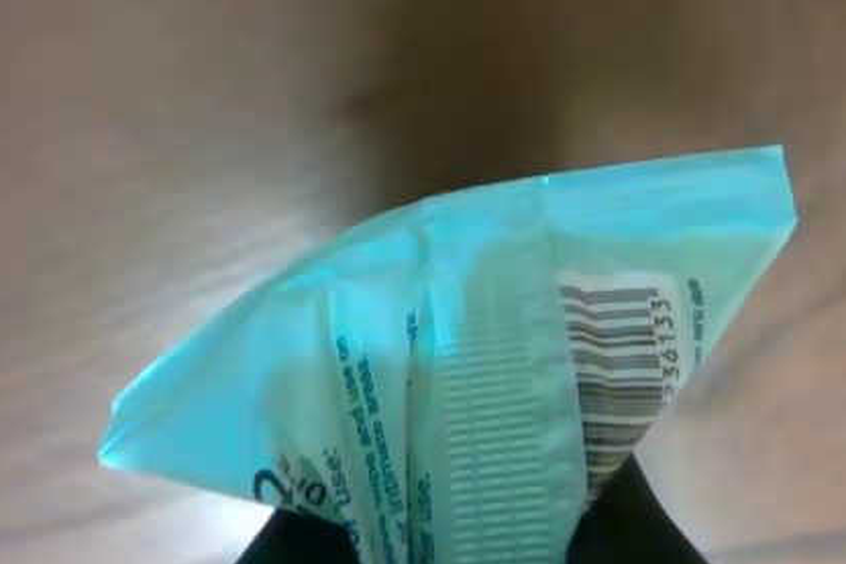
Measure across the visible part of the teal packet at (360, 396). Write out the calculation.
True span ≈ 6.9 cm
Endpoints: (107, 431), (713, 348)
Apparent span = √((713 − 107)² + (431 − 348)²) = 612 px
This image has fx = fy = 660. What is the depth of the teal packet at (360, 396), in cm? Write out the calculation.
Distance = focal length × true span / apparent span = 660 × 6.9 / 612 = 7.4 cm
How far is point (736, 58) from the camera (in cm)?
12.6
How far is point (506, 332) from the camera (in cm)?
7.1
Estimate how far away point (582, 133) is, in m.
0.128
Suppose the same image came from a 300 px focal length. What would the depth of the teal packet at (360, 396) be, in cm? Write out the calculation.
Distance = focal length × true span / apparent span = 300 × 6.9 / 612 = 3.4 cm
